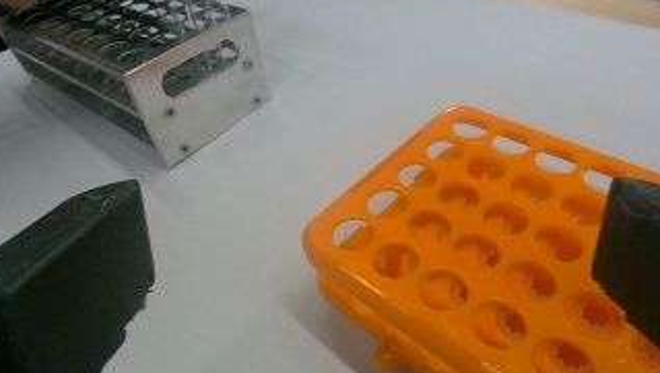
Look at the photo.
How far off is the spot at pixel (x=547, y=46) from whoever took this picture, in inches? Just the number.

14.4

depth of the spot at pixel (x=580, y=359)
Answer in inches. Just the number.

5.5

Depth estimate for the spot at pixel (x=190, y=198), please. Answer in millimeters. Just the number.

293

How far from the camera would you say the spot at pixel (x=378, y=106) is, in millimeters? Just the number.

338

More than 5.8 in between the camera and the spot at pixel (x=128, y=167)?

Yes.

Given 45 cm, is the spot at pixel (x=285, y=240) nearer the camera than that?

Yes.

